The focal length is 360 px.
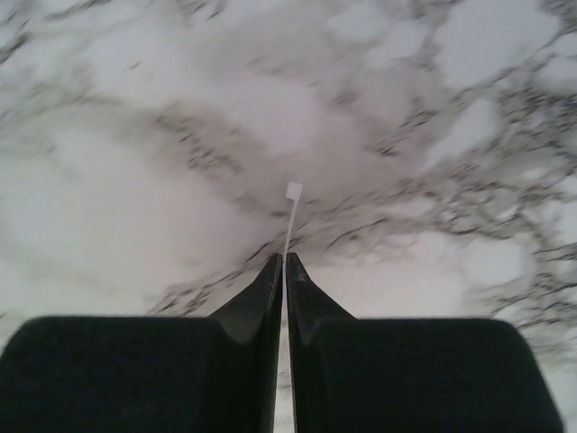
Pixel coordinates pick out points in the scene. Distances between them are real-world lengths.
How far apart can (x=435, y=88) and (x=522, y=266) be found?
97mm

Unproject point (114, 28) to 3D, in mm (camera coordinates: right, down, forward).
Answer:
(-68, -74, 137)

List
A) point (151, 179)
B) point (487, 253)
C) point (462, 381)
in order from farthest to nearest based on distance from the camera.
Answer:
point (487, 253) → point (151, 179) → point (462, 381)

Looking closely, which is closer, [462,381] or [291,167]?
[462,381]

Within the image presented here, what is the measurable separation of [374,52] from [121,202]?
0.406 ft

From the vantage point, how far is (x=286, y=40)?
0.14m

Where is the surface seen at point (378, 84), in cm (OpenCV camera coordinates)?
(3.8, -5.8, 15.1)

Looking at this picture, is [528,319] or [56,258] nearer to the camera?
[56,258]

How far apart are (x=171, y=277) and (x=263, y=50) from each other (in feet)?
0.34

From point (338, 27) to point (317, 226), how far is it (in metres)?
0.08

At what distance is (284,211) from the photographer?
156 millimetres

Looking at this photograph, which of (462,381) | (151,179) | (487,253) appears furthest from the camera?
(487,253)

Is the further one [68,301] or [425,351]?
[68,301]

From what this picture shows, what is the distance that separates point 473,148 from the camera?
0.16 meters

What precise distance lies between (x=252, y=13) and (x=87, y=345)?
0.14 meters

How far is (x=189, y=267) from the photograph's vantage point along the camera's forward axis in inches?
6.09

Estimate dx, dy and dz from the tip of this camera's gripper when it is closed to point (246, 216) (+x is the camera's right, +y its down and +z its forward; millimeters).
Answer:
(-13, -19, 5)

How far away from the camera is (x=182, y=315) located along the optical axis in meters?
0.16

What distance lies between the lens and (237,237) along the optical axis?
0.509ft

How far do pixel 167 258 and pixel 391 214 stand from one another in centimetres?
10.2

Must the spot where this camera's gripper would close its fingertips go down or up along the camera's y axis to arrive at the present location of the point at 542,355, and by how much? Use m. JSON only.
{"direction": "down", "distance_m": 0.054}

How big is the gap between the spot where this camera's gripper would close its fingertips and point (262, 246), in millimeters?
12

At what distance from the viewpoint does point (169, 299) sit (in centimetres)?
15.6

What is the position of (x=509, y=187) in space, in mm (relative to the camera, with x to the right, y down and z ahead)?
(104, -15, 166)

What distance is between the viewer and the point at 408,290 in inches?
6.62

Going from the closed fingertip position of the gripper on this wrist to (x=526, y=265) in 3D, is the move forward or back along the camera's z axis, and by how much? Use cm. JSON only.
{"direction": "forward", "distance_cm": 2.4}

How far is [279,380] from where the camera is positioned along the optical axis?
16.9 centimetres
